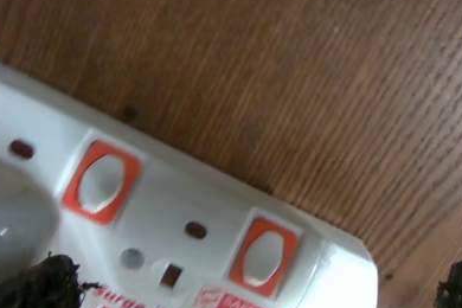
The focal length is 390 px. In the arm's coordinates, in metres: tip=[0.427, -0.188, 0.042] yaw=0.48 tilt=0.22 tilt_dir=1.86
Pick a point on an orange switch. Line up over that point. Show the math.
Orange switch: at (269, 245)
Where the gripper would land: (260, 231)
Offset right in the picture ≈ 0.003 m
Offset up in the picture ≈ -0.005 m
Picture right, in the arm's axes = (cos(yaw), sin(yaw)) = (cos(0.48), sin(0.48)) = (0.887, 0.462)
Picture up, in the arm's axes = (-sin(yaw), cos(yaw)) = (-0.462, 0.887)
Move = offset right × picture right + offset up × picture up = 0.003 × (0.887, 0.462) + (-0.005) × (-0.462, 0.887) = (0.005, -0.003) m
Goal = tip + move = (0.427, -0.188) + (0.005, -0.003) = (0.432, -0.191) m
Length of the move = √(0.005² + (-0.003)²) = 0.006 m
Lined up before the move (within 0.02 m)? 0.006 < 0.02, so yes
